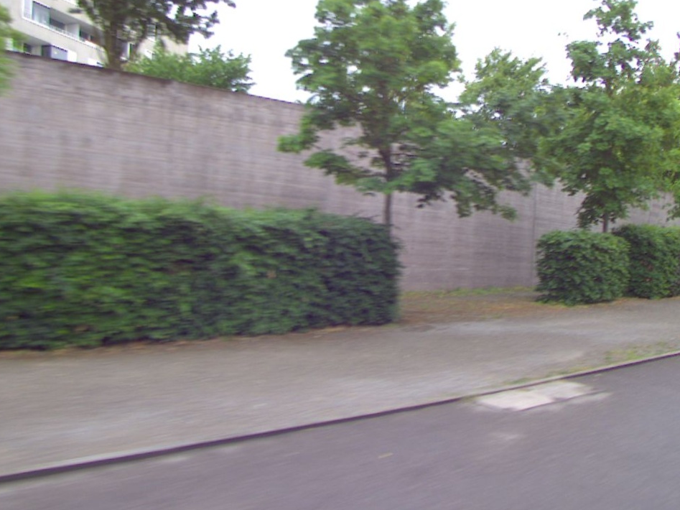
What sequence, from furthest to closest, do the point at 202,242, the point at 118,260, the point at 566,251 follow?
1. the point at 566,251
2. the point at 202,242
3. the point at 118,260

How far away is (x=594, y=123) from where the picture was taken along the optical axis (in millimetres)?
17436

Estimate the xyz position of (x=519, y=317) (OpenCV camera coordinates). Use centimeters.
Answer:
(339, 113, 1346)

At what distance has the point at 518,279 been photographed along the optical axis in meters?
21.1

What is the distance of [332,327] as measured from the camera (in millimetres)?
11069

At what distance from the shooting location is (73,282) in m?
8.35

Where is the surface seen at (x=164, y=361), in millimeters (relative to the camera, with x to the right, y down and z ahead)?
(-1964, 1149, 7933)

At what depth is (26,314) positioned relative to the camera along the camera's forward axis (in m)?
8.30

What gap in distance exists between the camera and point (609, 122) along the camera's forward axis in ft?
55.3

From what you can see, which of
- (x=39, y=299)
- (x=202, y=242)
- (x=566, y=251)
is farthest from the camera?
(x=566, y=251)

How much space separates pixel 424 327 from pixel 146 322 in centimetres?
454

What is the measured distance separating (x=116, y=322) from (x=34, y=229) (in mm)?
1457

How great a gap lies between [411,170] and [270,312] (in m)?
3.08

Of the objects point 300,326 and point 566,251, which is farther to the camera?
point 566,251

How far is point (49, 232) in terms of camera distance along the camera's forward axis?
26.9 ft

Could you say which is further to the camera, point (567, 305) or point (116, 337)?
point (567, 305)

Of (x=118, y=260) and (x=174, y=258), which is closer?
(x=118, y=260)

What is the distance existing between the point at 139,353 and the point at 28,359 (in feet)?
4.03

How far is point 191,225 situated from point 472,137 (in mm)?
4316

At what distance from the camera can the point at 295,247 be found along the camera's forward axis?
10335mm

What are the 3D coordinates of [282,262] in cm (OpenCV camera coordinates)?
(-82, 11, 1028)

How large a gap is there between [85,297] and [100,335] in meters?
0.63

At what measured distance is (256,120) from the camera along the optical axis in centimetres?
1566
